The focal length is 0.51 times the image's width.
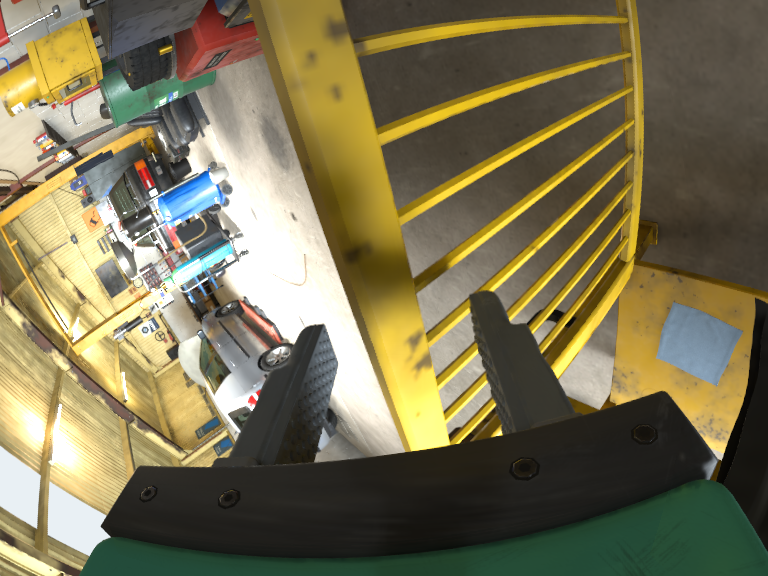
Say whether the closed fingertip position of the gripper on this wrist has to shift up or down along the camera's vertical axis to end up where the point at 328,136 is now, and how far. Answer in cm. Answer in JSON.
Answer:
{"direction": "up", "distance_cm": 5.8}

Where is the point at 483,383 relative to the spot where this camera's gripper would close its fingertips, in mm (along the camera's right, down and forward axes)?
(50, 38, 64)

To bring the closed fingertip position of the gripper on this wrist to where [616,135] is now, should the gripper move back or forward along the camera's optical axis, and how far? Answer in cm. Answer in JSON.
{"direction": "forward", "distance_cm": 9.8}

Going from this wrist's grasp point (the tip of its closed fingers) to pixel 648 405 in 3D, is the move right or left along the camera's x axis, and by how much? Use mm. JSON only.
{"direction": "right", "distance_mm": 39}

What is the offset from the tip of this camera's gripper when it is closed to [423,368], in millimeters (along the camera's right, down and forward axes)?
(10, 18, 14)

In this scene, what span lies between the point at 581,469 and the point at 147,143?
27.306ft

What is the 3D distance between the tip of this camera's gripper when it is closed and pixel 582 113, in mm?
175

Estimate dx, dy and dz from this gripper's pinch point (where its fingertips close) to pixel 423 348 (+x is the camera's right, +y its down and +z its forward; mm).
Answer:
(10, 8, 9)

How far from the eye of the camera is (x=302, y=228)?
2.888 meters

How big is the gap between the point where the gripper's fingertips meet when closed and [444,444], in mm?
91

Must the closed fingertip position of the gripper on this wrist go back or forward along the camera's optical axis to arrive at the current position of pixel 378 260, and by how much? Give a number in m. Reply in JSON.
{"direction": "back", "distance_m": 0.022}

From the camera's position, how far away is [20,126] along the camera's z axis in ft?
7.940

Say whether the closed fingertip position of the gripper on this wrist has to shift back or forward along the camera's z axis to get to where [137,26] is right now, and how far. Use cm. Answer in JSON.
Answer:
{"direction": "forward", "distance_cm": 36.6}

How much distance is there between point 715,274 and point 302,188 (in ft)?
7.608

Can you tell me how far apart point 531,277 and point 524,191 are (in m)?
0.348

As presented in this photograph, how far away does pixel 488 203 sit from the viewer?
4.519ft

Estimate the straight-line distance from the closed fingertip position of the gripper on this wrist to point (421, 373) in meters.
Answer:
0.026

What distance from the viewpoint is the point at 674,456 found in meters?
0.044

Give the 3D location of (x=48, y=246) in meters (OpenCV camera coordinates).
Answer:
(-9.614, -1.189, 8.356)

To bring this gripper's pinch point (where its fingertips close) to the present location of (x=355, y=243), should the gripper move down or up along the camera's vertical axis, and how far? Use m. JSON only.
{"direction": "up", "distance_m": 0.030}
